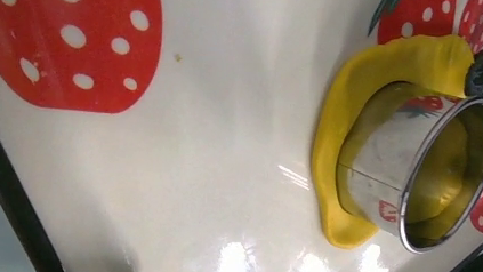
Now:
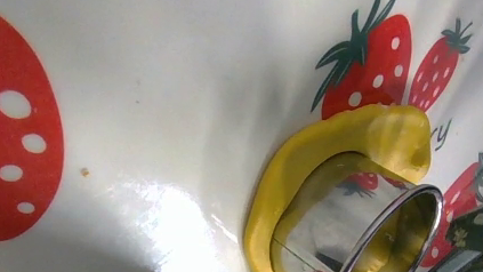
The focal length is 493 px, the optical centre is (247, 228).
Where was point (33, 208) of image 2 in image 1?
[136, 86]
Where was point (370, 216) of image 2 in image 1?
[431, 123]
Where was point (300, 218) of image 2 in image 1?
[365, 141]
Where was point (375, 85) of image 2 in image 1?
[425, 17]
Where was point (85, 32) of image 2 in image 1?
out of view
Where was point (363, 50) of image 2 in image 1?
out of view
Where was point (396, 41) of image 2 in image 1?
out of view
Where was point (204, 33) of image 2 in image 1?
out of view
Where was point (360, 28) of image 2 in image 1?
out of view
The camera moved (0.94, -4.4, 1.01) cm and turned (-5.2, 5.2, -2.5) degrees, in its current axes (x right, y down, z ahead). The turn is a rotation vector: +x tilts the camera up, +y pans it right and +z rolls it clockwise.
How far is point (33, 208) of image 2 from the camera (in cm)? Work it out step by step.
Same point in image 1: (136, 86)
Lens distortion: small
With the camera's turn undone = (136, 86) rotated by (5.2, -5.2, 2.5) degrees = (91, 26)
Parallax in y = 26 - 208 = -182 px
Pixels from centre = 26 - 228 = -202 px
Depth = (focal length * move down - pixels from centre * move ahead) / parallax = (493 * (-4.4) - (-202) * 1.01) / (-182) = (-2169.2 - (-204.02)) / (-182) = -1965.18 / (-182) = 10.8 cm
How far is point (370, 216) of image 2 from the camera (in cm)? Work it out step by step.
Same point in image 1: (431, 123)
Lens distortion: small
With the camera's turn undone = (431, 123) rotated by (5.2, -5.2, 2.5) degrees = (390, 86)
Parallax in y = 86 - 216 = -130 px
Pixels from centre = 86 - 228 = -142 px
Depth = (focal length * move down - pixels from centre * move ahead) / parallax = (493 * (-4.4) - (-142) * 1.01) / (-130) = (-2169.2 - (-143.42)) / (-130) = -2025.78 / (-130) = 15.6 cm
